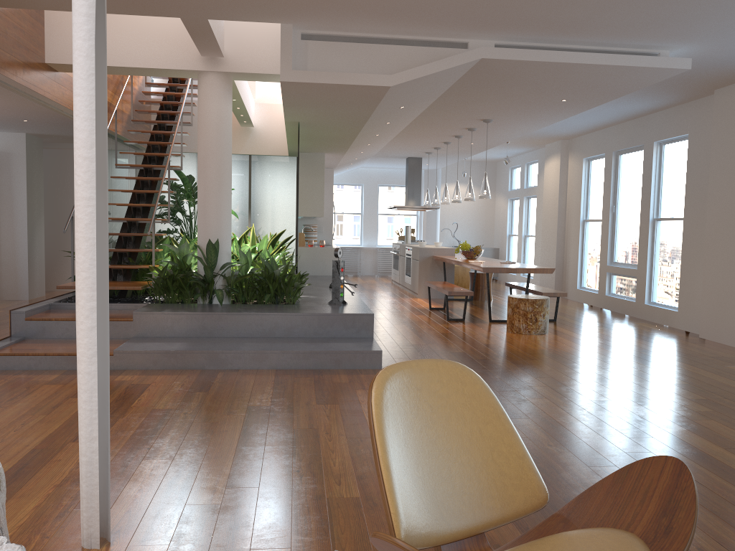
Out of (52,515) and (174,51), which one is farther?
(174,51)

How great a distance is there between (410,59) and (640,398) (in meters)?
3.14

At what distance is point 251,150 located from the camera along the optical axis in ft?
33.7

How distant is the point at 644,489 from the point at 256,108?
31.0 feet

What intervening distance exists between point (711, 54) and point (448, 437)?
5.15 metres

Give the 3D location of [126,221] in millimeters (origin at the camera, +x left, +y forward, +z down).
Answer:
(2694, 7120, -606)

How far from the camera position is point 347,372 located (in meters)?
5.00

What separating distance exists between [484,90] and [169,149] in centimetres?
438

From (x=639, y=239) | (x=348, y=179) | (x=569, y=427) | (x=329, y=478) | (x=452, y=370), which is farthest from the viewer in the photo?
(x=348, y=179)

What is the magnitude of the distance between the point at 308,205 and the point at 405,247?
2500 millimetres

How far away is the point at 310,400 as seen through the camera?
4174mm

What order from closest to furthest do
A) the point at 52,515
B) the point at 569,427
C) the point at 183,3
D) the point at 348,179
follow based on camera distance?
the point at 52,515 → the point at 569,427 → the point at 183,3 → the point at 348,179

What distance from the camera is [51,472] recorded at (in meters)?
2.89

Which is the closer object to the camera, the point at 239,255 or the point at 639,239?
the point at 239,255

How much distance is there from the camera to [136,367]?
494 cm

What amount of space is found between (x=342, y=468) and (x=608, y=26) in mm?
3879

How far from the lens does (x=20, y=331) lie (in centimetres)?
539

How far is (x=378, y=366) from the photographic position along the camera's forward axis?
16.9 ft

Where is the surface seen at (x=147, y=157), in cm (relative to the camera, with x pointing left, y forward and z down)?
(278, 805, -149)

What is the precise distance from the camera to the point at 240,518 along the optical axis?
2.48 meters

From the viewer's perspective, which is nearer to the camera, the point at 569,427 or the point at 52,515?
the point at 52,515

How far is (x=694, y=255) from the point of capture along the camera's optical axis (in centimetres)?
741

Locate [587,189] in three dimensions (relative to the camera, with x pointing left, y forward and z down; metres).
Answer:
(-3.58, 10.36, -1.40)
